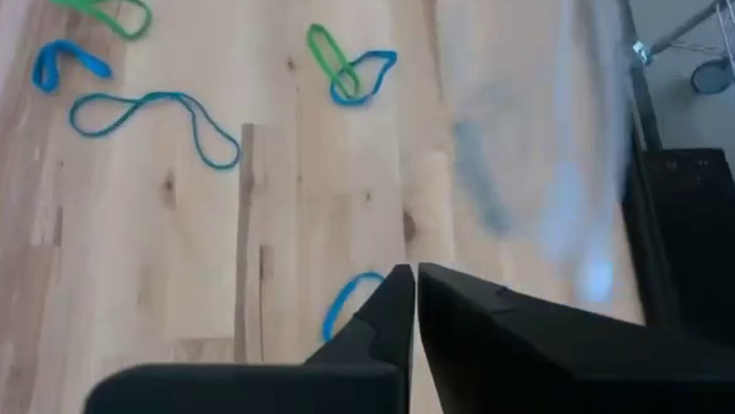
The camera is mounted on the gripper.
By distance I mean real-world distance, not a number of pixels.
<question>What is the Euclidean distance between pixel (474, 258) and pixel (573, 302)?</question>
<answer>The Euclidean distance from pixel (474, 258) to pixel (573, 302) measures 0.102m.</answer>
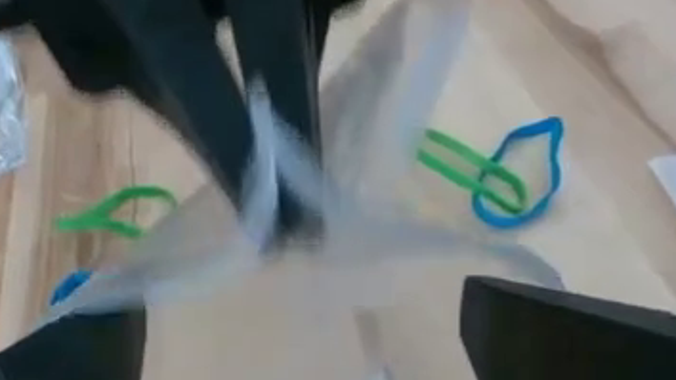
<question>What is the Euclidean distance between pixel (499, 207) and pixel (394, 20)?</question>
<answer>The Euclidean distance from pixel (499, 207) to pixel (394, 20) measures 0.158m.</answer>
